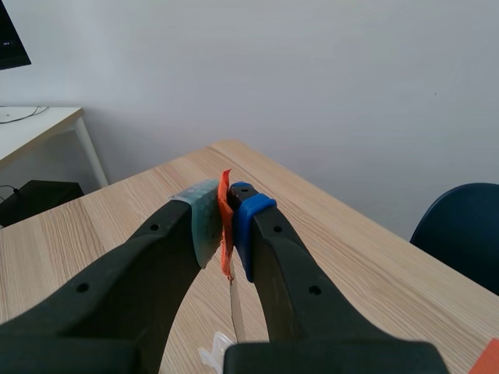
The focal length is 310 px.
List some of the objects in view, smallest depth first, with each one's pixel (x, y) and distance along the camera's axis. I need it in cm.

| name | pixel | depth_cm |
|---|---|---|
| dark blue chair | [461, 229] | 50.6 |
| white desk | [16, 138] | 95.3 |
| black box | [35, 197] | 117.0 |

